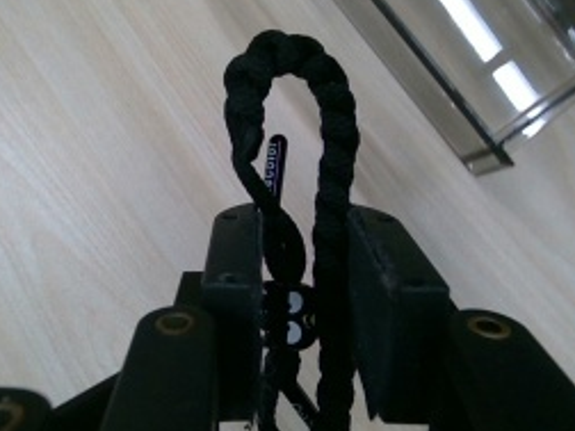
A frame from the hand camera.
[request] What depth does the camera see the point at [112, 108] at? Answer in millimetres.
[reply] 192 millimetres
[request] Give the depth of the point at [142, 222] relative to the camera. Answer in millimetres.
[reply] 190 millimetres
[request] What's the depth of the point at [484, 58] in this frame? Answer in millimetres.
[reply] 200 millimetres
[request] How far is the point at [39, 315] from me, looking through this camera? Answer in millimetres.
[reply] 186 millimetres
[request] Does the point at [183, 28] lie beyond 100 millimetres of the camera?
[reply] yes
[request] Distance from the point at [112, 108] to the point at [343, 126]? Answer in millimetres.
[reply] 137 millimetres
[request] How far away does the point at [482, 46] sit from the point where this was shot? Answer in millimetres.
[reply] 201 millimetres
